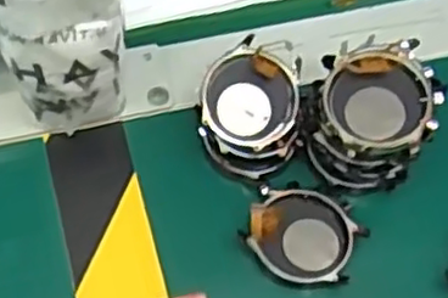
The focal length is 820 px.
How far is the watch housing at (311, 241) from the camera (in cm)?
35.9
